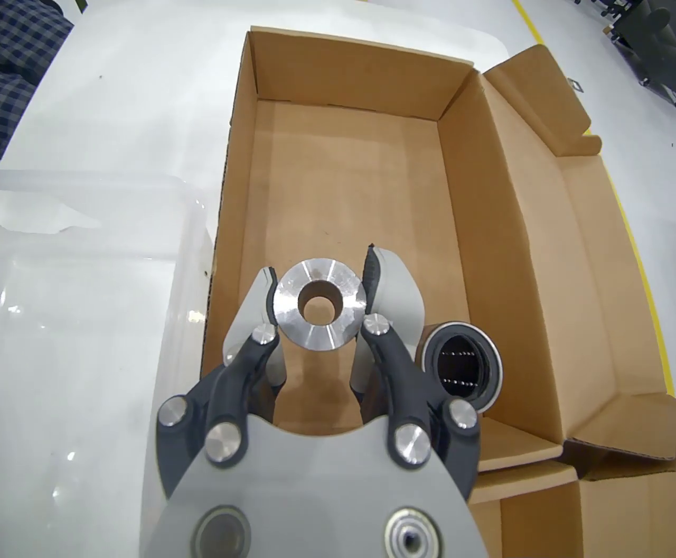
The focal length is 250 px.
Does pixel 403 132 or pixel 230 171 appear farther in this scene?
pixel 403 132

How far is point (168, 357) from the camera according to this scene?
0.101m

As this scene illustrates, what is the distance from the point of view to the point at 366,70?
0.757 feet

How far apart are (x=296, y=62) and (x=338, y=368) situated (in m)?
0.272

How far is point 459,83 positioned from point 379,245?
0.614 ft

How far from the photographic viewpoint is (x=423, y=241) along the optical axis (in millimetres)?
237

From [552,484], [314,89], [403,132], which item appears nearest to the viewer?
[552,484]

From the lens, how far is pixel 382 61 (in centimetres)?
22.3

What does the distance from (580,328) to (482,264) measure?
9.1 cm

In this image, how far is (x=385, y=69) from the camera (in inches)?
9.03

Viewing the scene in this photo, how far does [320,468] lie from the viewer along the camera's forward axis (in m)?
0.054

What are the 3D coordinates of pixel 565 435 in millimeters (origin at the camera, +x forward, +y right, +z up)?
(142, 150, -102)

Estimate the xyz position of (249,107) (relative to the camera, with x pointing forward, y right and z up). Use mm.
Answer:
(221, -69, 148)

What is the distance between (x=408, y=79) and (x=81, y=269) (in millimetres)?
337

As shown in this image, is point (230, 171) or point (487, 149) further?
point (487, 149)

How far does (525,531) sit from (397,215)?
27.0cm

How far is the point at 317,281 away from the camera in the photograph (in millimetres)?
112

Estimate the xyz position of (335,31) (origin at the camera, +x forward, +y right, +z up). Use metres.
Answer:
(0.310, 0.012, 0.313)

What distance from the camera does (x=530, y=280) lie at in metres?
0.171

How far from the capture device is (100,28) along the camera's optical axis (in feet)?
0.878

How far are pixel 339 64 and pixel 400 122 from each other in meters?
0.089

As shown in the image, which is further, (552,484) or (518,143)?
(518,143)

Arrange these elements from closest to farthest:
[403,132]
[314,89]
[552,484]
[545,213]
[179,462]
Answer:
1. [179,462]
2. [552,484]
3. [545,213]
4. [314,89]
5. [403,132]
